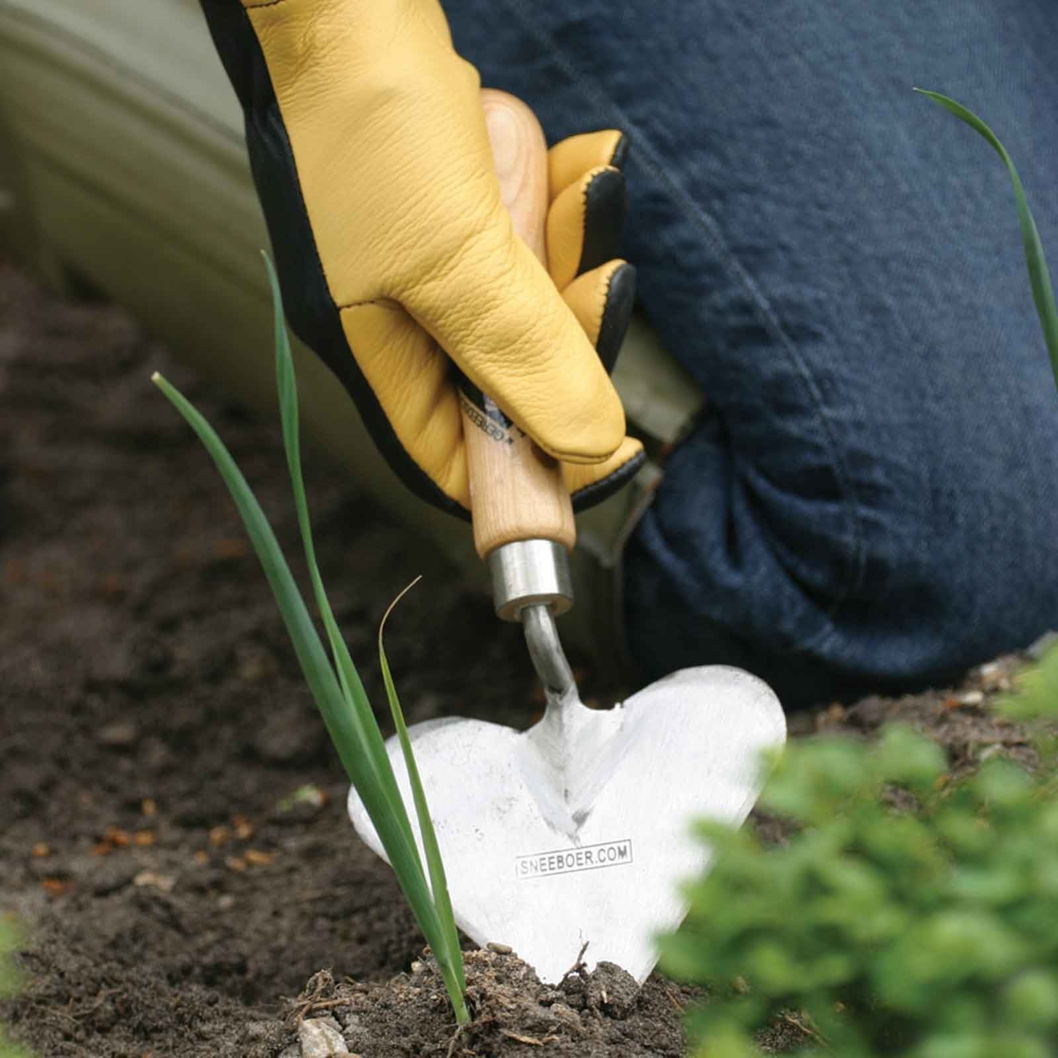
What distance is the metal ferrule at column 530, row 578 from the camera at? Along the camera's viewing axis, the metal ferrule at column 530, row 578 is 62.0 cm out.
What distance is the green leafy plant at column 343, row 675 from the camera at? Along the camera's viewing axis, the green leafy plant at column 343, row 675 is 52.7 cm out.
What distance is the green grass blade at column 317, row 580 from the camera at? Along the camera's viewing axis, the green grass blade at column 317, row 580 is 52.9 cm out.
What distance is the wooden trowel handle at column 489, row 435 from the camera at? Along the camera's viewing axis, the wooden trowel handle at column 489, row 435 is 64.1 cm out.
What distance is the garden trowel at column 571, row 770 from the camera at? Along the camera's viewing axis, the garden trowel at column 571, row 770 is 64.3 cm out.
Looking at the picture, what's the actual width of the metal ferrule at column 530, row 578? The width of the metal ferrule at column 530, row 578 is 2.6 cm.
